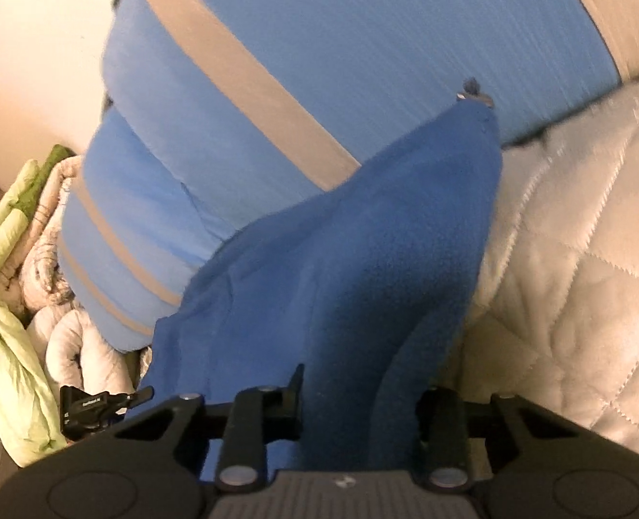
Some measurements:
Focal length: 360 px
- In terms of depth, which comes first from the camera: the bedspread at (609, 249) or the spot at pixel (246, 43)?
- The bedspread at (609, 249).
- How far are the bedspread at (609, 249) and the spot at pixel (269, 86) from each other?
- ~22.4 centimetres.
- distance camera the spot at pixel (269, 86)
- ~22.7 centimetres.
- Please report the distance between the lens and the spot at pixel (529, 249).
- ~15.4 centimetres.
